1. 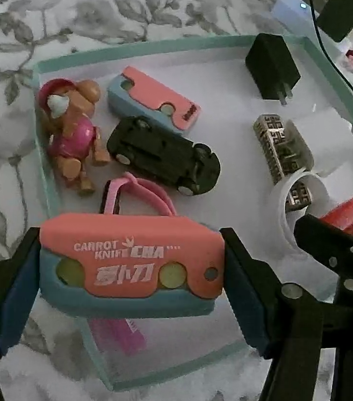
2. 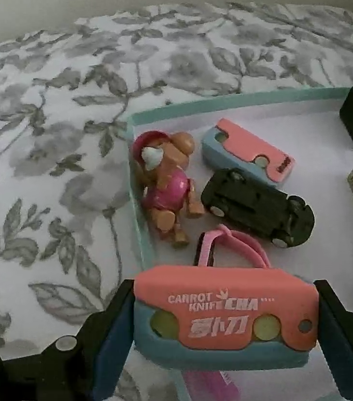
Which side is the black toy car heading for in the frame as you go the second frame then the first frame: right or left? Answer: left
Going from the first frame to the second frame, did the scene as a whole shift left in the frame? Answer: no
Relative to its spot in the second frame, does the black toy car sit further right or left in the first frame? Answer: left
